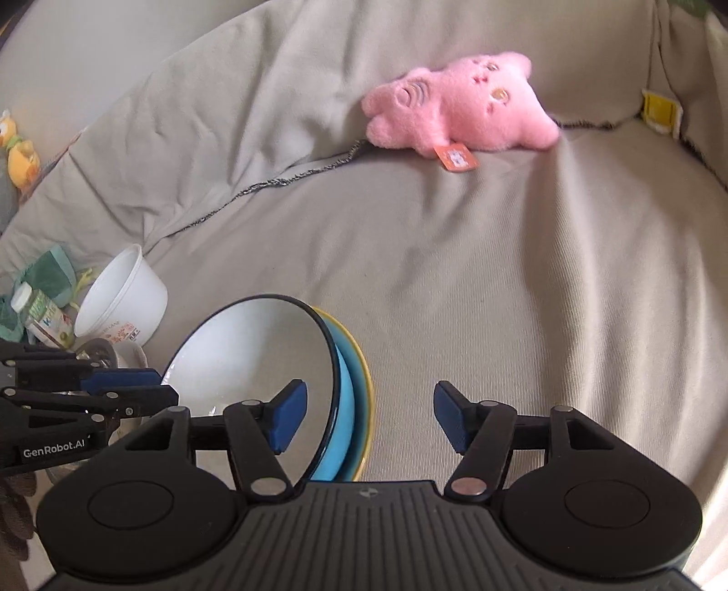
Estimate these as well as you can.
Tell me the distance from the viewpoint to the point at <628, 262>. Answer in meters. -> 0.224 meters
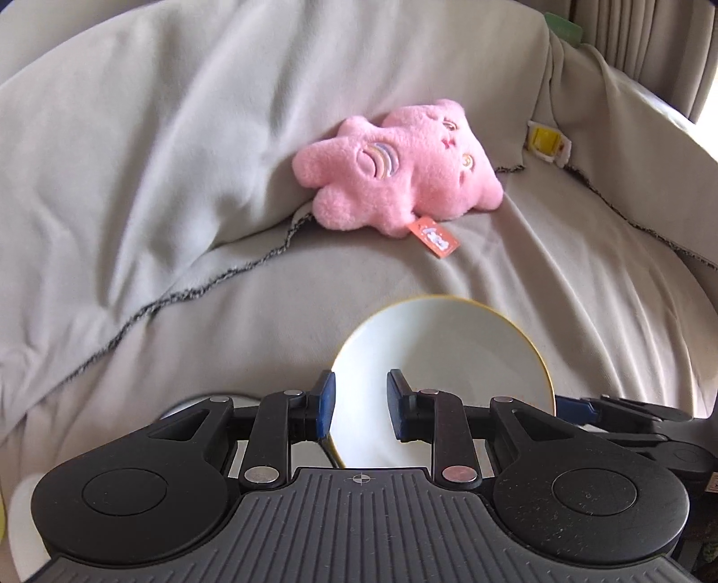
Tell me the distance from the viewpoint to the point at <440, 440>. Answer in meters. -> 0.075 meters
